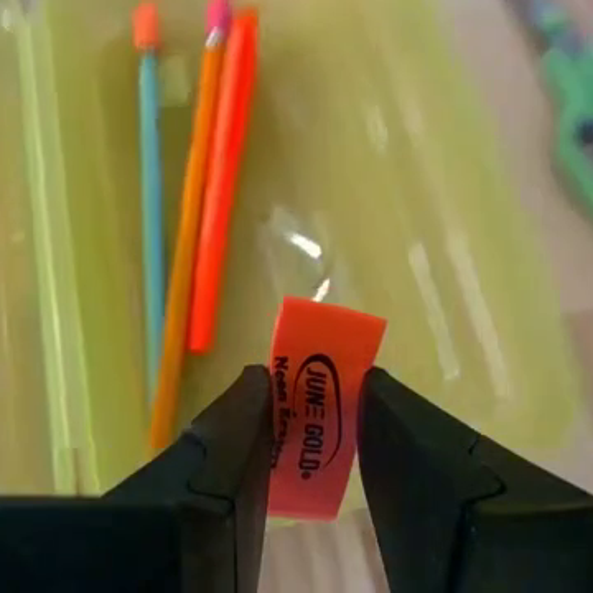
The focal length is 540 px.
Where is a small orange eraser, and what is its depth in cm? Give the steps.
Pixel: (315, 409)
Opposite edges: (287, 518), (335, 305)
Size in the image = √((335 − 287)² + (518 − 305)²) = 218 px
Physical size ≈ 4.1 cm
Distance = focal length × physical size / size in the image = 540 × 4.1 / 218 = 10.2 cm
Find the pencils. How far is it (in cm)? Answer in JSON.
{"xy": [190, 214], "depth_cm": 19.5}
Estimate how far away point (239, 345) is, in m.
0.192
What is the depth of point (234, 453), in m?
0.069
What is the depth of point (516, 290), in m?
0.204
